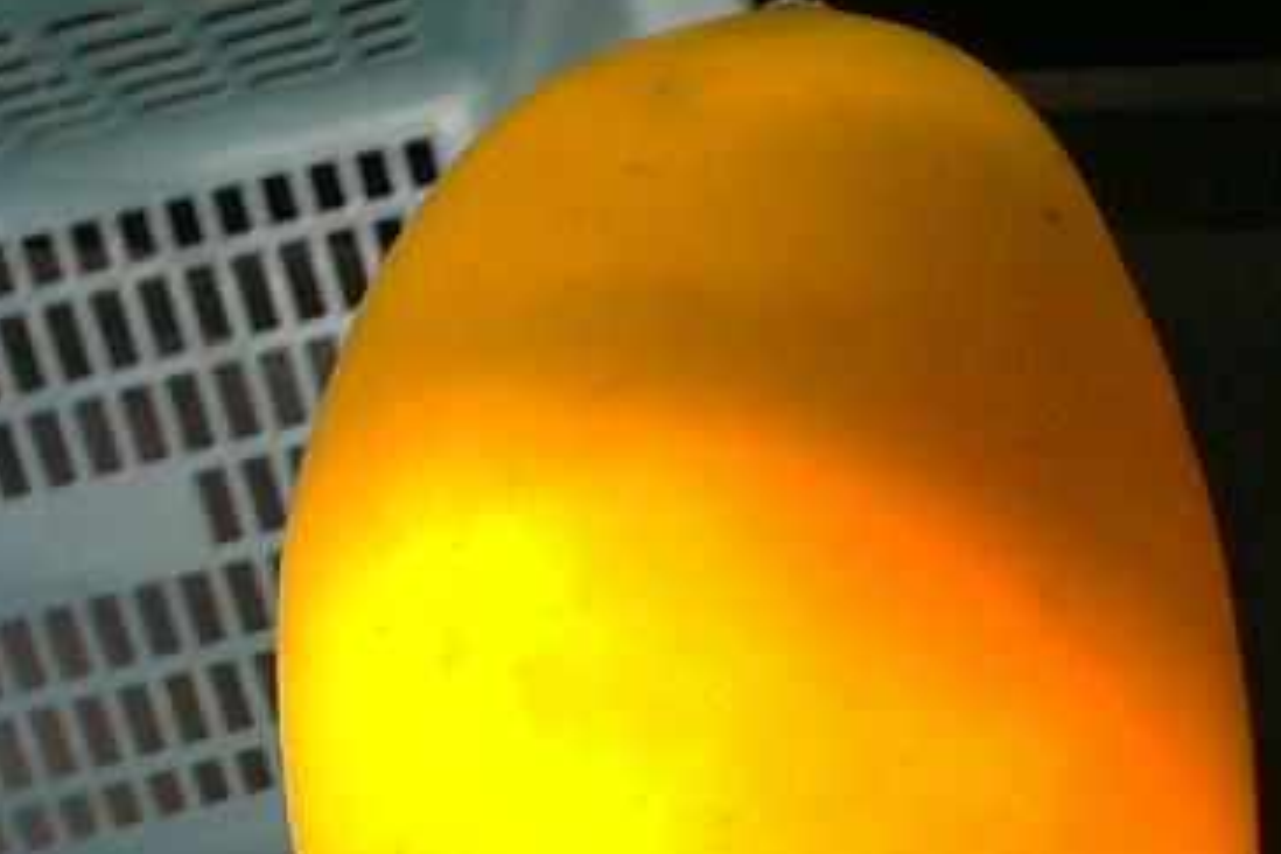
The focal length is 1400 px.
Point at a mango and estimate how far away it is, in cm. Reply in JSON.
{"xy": [768, 771], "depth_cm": 6.6}
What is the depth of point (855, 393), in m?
0.068
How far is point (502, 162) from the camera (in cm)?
7.8
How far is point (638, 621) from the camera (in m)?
0.067
